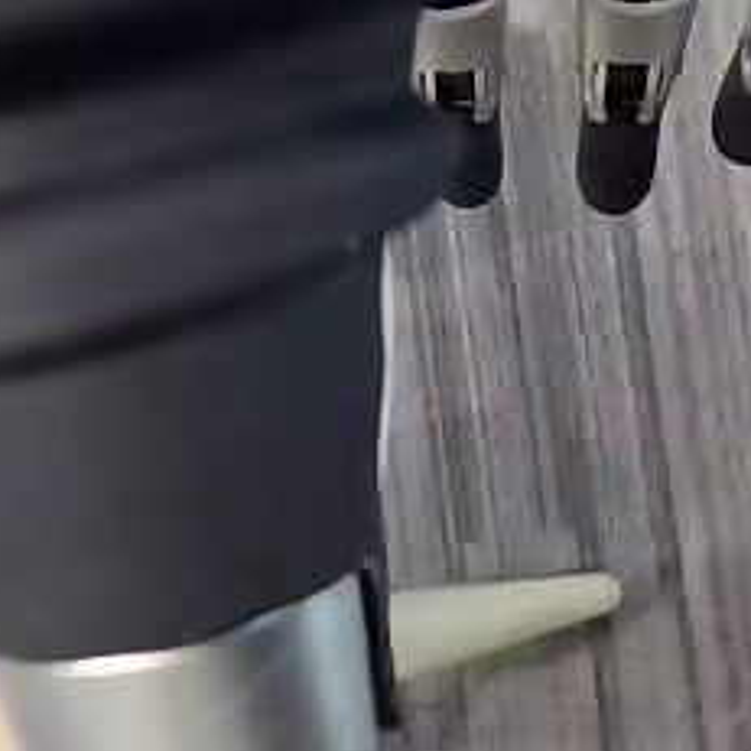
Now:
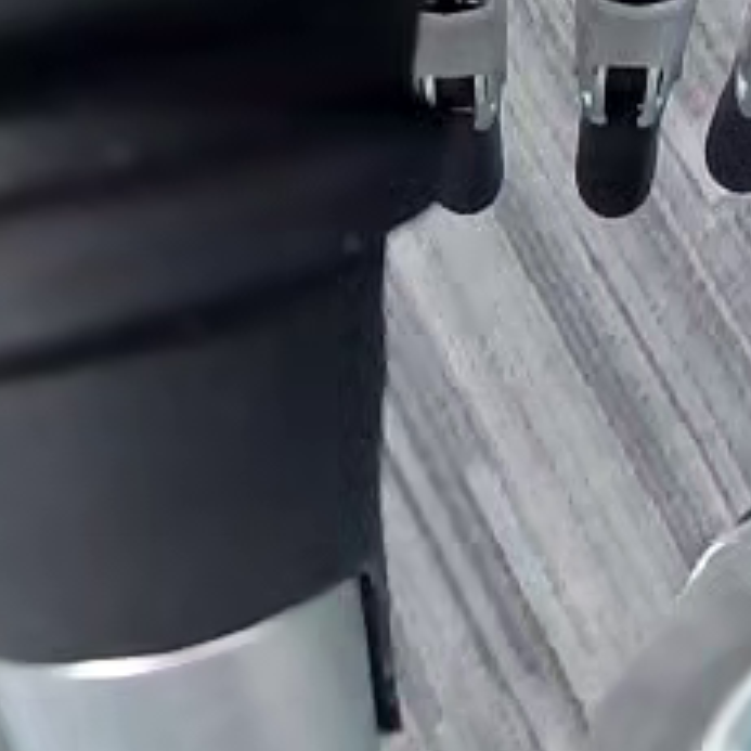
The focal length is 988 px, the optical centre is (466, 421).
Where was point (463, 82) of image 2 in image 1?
on the gripper
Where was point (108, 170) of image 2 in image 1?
on the gripper
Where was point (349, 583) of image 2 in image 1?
on the gripper
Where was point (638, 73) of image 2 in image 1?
on the gripper
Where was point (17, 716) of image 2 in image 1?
on the gripper
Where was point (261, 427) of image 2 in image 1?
on the gripper
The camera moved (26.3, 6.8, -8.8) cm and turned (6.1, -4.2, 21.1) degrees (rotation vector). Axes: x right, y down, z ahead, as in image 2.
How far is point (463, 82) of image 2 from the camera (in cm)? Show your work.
Same point in image 1: it moves with the camera, so can't triangulate
Depth ≈ 14.5 cm
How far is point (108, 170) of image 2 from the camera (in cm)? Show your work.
Same point in image 1: it moves with the camera, so can't triangulate
Depth ≈ 5.4 cm
